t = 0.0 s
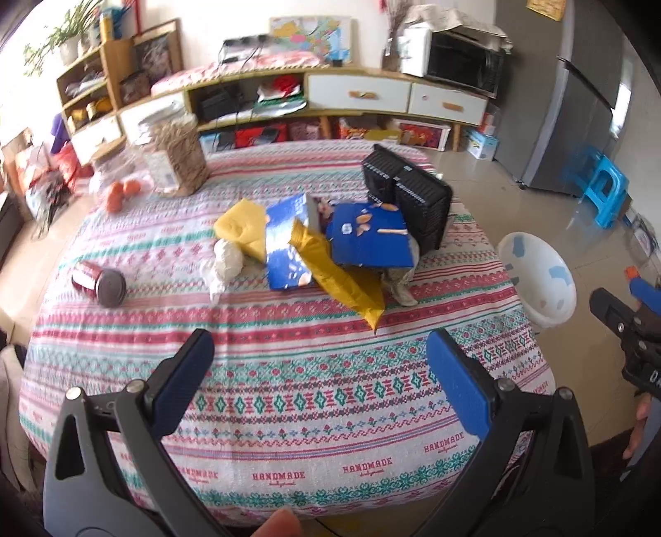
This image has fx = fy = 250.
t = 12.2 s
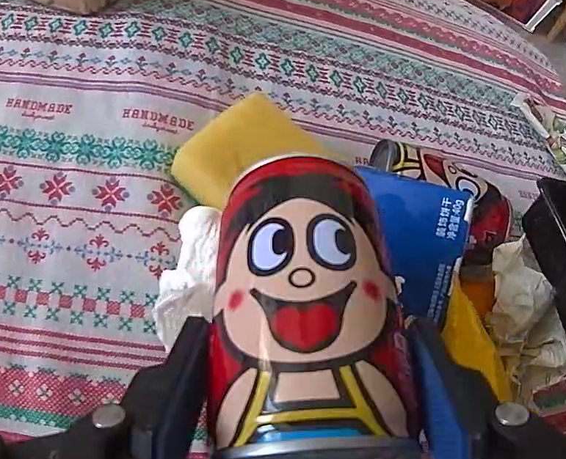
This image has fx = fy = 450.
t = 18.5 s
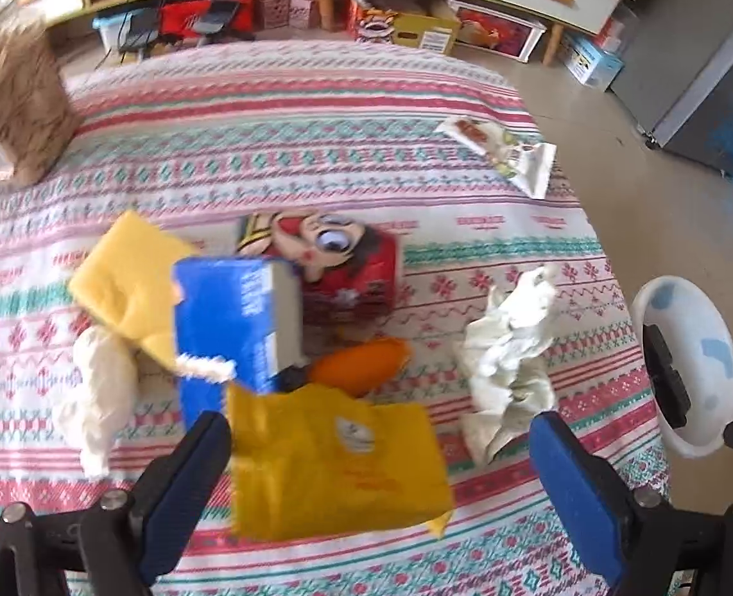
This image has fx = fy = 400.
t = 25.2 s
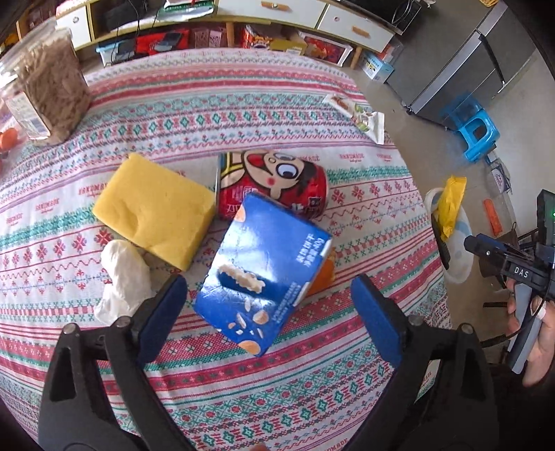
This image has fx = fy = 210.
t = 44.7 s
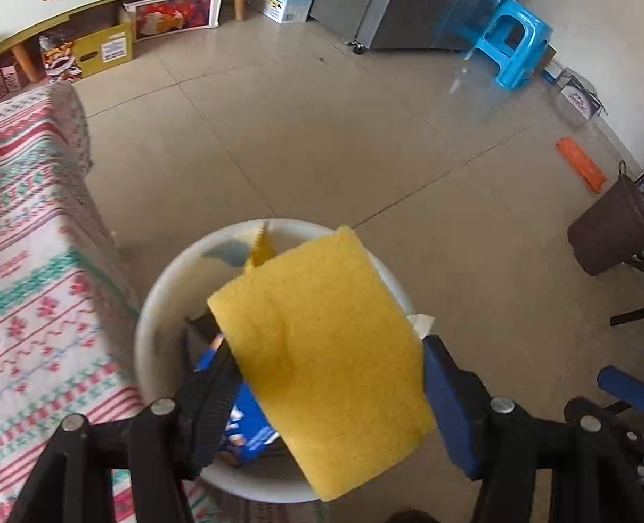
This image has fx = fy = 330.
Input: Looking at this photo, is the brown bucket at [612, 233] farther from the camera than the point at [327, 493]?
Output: yep
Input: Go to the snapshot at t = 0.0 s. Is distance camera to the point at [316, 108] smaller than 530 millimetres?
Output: nope
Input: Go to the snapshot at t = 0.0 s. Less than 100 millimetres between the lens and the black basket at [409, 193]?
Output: nope
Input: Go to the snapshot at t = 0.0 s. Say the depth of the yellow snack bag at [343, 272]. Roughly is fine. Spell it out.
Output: two hundred four millimetres
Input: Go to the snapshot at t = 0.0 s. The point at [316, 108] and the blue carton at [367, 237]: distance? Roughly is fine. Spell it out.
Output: one thousand three millimetres
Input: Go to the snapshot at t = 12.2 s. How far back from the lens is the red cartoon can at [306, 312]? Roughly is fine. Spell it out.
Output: ninety-three millimetres
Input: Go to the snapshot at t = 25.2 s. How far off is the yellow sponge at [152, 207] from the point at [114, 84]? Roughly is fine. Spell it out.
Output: two hundred twenty-three millimetres
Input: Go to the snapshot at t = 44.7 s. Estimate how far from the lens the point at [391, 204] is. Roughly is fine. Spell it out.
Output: six hundred eighty-eight millimetres
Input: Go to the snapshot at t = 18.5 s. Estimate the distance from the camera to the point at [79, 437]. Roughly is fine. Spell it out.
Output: one hundred thirty-nine millimetres
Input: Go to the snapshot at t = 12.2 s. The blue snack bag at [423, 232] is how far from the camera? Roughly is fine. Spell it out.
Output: one hundred eighty millimetres
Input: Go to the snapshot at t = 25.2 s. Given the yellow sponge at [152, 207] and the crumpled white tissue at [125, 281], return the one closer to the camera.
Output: the crumpled white tissue
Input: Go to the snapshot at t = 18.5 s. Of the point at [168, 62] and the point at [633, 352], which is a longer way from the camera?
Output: the point at [168, 62]
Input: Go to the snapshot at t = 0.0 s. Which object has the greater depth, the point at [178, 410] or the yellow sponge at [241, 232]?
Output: the yellow sponge at [241, 232]
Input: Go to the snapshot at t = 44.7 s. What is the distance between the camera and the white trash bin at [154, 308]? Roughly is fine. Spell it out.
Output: one hundred eighty-one millimetres
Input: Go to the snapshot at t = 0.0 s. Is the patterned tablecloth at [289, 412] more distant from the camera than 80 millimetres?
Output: yep
